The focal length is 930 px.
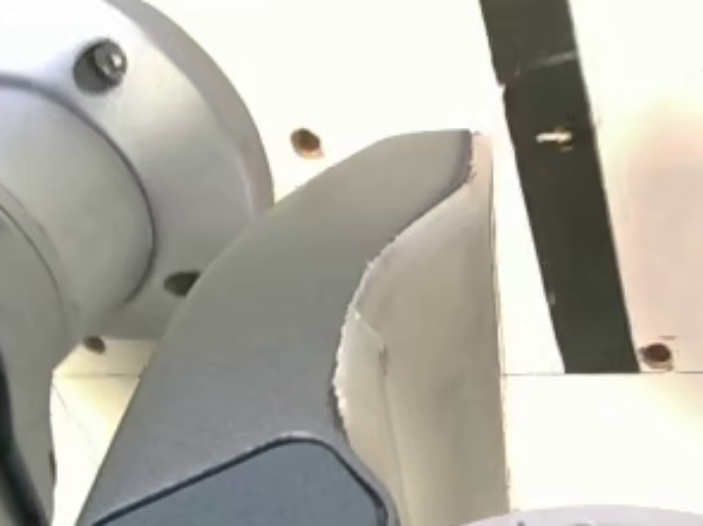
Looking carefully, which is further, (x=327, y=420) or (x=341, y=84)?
(x=341, y=84)

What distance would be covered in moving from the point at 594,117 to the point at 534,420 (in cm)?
9.4

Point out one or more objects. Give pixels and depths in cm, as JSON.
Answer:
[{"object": "black strip", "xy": [537, 84], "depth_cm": 20.4}]

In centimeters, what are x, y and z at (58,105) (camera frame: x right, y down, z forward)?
(-6.7, -3.7, 22.5)

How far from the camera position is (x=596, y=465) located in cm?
25.8

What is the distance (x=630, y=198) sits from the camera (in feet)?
0.689

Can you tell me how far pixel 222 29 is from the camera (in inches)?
8.90

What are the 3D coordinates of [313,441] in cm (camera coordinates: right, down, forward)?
(-0.3, 1.4, 7.4)

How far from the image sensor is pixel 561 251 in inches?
8.85

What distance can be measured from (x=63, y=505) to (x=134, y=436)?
30.4cm

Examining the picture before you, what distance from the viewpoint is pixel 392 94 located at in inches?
8.60

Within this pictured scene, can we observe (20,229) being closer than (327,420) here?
No

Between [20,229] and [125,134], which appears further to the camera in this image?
[125,134]

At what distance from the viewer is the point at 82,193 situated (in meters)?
0.217

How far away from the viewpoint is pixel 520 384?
25.2 cm

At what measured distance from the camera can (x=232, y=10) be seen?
22.2 cm

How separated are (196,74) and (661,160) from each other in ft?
0.364

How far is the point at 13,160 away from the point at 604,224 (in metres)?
0.133
